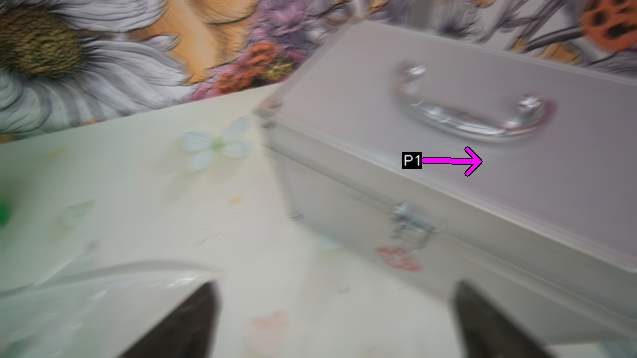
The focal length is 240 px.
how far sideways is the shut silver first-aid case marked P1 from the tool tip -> Right 0.080 metres.
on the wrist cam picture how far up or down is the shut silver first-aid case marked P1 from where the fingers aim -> Up 0.025 metres.
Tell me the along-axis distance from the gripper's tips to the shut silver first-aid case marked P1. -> ~0.056 metres.
